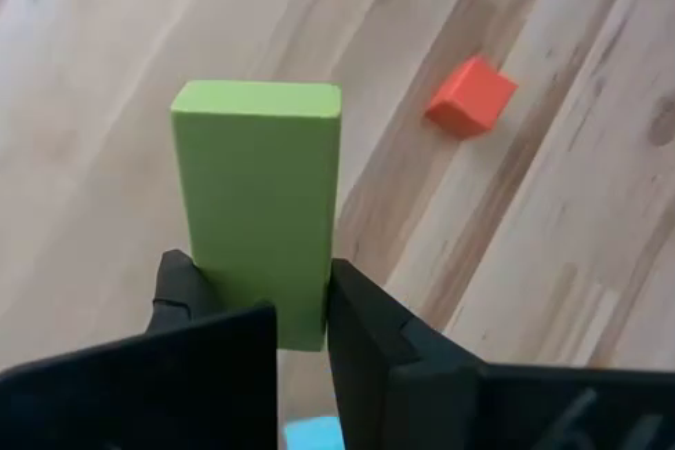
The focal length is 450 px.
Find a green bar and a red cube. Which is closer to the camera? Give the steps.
Green bar: pixel (257, 202), depth ≈ 8.2 cm
Red cube: pixel (470, 95), depth ≈ 23.1 cm
Compare the depths: 8.2 < 23.1
Answer: green bar
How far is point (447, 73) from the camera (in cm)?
26.0
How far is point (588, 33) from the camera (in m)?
0.268
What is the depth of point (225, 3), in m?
0.252
